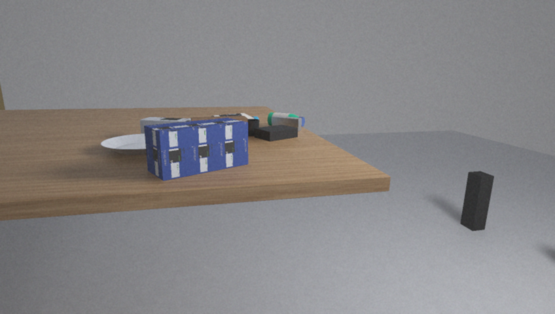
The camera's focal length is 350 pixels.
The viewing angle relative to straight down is 75 deg.
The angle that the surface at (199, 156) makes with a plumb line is 0 deg.
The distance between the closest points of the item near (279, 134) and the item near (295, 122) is 0.052 metres.
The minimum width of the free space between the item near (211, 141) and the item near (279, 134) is 0.179 metres.
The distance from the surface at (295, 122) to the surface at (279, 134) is 0.141 metres.
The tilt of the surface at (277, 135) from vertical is 0 deg.
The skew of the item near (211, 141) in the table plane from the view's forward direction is 51 deg.
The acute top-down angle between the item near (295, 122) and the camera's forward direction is 63 deg.
